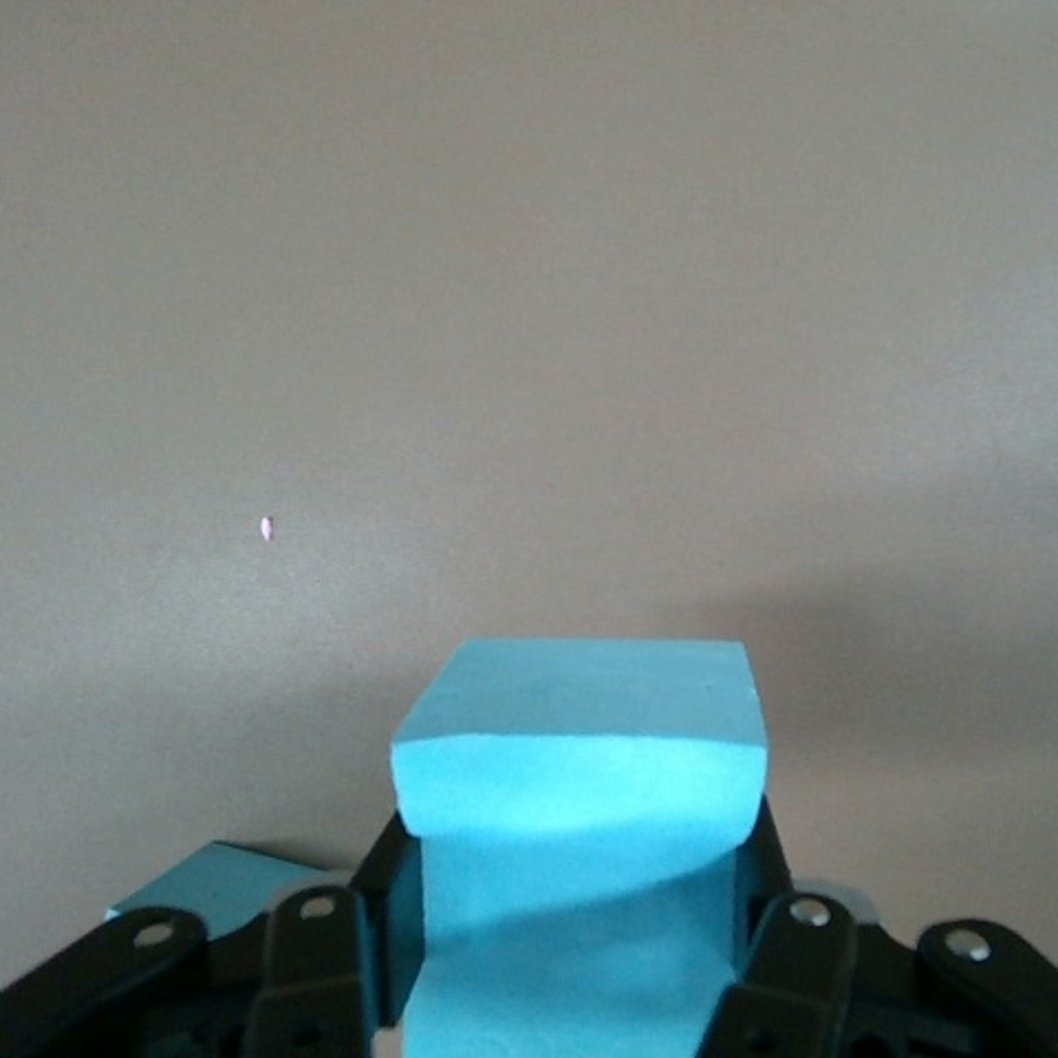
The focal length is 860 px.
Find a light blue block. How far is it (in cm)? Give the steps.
Location: (580, 776)
Endpoints: (424, 848), (735, 848)
Apparent size = 735 - 424 = 311 px
True size ≈ 4.9 cm
Depth = focal length * true size / apparent size = 860 * 4.9 / 311 = 13.5 cm
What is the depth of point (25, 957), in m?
0.33
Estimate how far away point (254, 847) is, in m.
0.33
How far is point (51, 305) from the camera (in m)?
0.33
